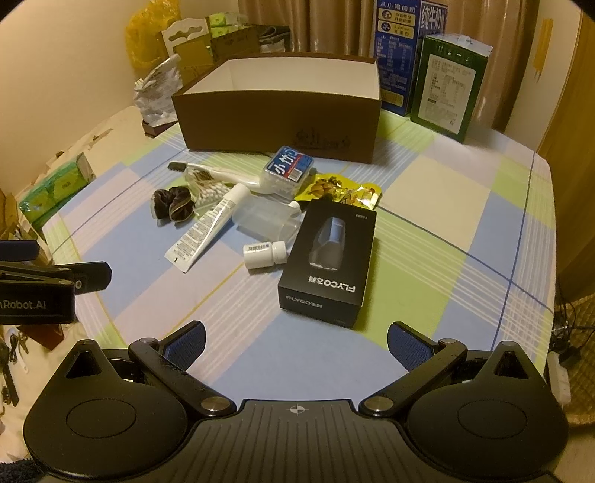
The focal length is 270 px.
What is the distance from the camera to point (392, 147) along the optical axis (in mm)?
442

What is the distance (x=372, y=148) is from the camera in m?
0.387

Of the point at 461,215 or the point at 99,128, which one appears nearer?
the point at 461,215

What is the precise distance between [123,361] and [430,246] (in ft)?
1.105

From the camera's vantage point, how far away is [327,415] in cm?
5.5

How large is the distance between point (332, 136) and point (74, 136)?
165.8cm

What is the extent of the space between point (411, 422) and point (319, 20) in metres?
1.793

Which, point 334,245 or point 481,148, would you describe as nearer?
point 334,245

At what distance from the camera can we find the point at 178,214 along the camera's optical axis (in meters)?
0.346

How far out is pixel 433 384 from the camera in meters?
0.065

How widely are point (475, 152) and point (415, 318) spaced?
0.392 meters

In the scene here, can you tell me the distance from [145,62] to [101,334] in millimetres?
1603

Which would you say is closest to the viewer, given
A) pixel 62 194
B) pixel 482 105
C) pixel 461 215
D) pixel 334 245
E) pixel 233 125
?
pixel 334 245

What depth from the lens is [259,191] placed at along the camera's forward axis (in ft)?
1.232

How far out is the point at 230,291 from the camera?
294 mm

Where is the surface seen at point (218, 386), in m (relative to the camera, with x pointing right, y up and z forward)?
(-0.074, -0.122, 0.234)

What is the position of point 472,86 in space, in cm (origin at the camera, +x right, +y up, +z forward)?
(31.2, 30.4, 35.3)

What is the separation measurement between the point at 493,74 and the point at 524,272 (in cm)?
118.3

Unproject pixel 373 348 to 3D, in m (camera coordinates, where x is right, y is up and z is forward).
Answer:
(0.074, -0.089, 0.253)

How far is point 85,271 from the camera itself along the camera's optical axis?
0.425 feet

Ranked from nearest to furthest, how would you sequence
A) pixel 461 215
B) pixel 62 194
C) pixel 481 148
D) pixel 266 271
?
pixel 266 271 → pixel 461 215 → pixel 481 148 → pixel 62 194

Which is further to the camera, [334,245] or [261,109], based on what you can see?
[261,109]

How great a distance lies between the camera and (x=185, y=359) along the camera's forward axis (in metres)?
0.101
